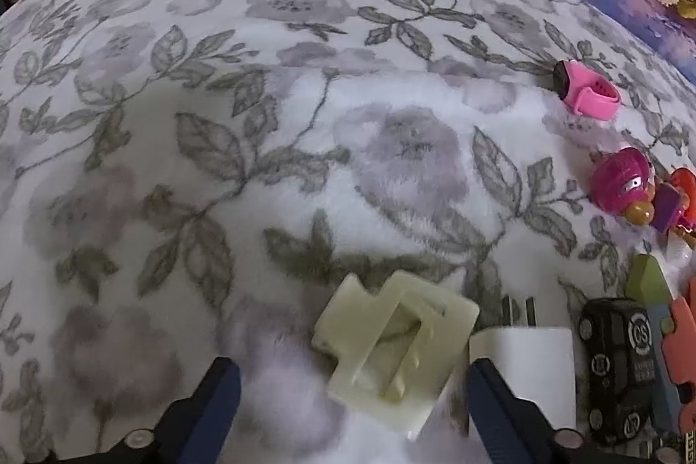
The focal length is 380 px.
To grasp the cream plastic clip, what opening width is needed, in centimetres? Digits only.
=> 4.6
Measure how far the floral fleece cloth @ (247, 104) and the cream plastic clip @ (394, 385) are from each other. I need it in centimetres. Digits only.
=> 15.1
